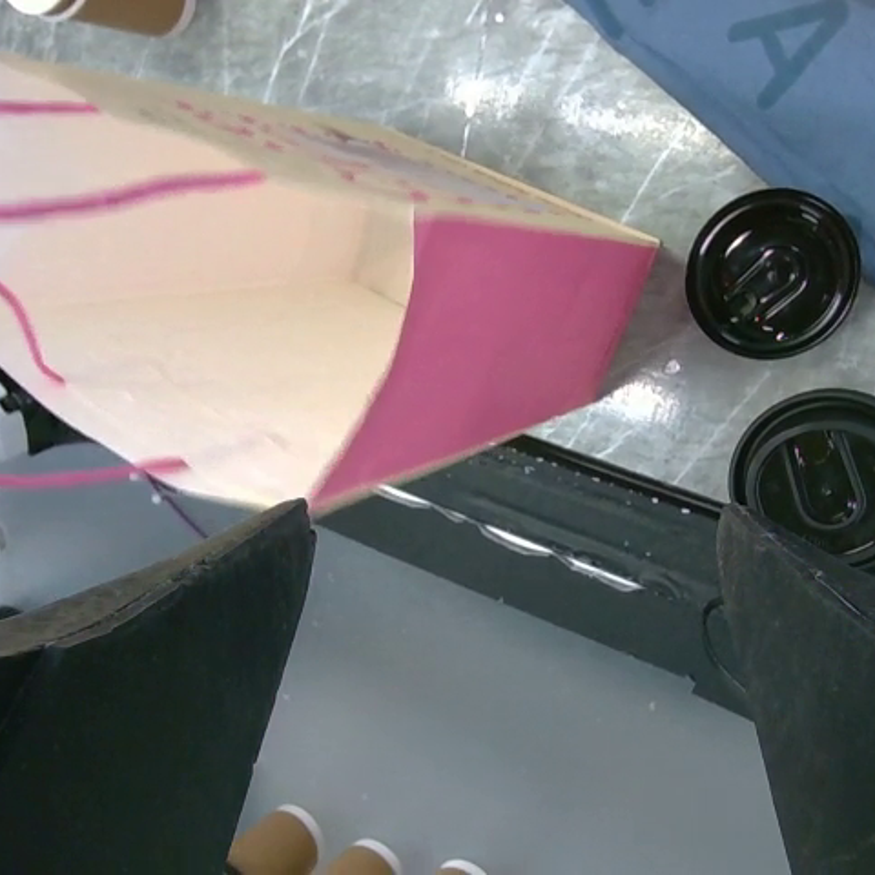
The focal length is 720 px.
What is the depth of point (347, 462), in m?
0.232
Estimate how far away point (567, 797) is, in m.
0.538
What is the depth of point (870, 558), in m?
0.321
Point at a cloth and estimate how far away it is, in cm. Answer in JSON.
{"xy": [864, 104], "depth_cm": 37.2}
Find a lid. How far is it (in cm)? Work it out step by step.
Position in the image: (772, 277)
Edge pixels: (688, 274), (859, 274)
Apparent span = 859 - 688 = 171 px
Real span: about 8.7 cm
Distance from the camera = focal length * real span / apparent span = 720 * 8.7 / 171 = 36.6 cm
